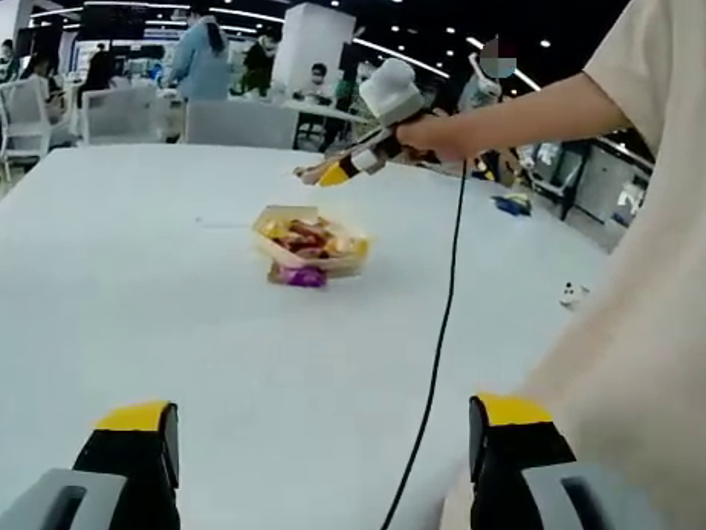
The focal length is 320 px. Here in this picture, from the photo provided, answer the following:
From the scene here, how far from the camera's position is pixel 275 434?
0.261 meters

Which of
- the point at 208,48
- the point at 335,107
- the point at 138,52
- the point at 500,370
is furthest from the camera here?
the point at 138,52

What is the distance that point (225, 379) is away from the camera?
294 mm

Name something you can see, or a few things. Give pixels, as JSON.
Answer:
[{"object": "container", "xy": [309, 242]}]

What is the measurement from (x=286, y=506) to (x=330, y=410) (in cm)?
11.3

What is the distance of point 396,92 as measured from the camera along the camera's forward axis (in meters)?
0.351

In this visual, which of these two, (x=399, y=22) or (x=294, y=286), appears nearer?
(x=294, y=286)

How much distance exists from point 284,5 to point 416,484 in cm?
676.9

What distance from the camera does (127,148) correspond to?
791 mm

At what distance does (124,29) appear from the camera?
62.52 inches

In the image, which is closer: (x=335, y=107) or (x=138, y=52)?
(x=335, y=107)

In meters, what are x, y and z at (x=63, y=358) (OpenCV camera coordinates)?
(-0.296, 0.103, 0.225)

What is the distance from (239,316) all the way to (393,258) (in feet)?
1.082

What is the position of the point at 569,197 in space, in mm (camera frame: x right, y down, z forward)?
(1499, -434, 1830)

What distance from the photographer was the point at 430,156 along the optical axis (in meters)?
0.413

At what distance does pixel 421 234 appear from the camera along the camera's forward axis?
765 mm

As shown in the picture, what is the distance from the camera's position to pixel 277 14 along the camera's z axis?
4.714 metres

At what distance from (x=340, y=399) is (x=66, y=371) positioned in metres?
0.290
